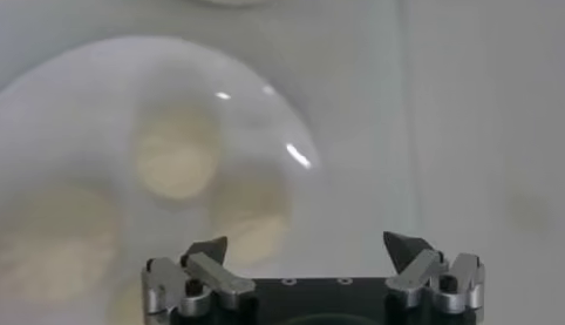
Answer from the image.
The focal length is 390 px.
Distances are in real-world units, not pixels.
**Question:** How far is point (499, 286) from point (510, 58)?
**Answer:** 0.268 metres

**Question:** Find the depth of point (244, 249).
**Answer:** 0.367 metres

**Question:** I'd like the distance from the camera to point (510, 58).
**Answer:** 0.446 metres

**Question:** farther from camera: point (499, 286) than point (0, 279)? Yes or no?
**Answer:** yes

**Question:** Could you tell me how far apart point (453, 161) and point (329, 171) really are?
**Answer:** 0.177 metres

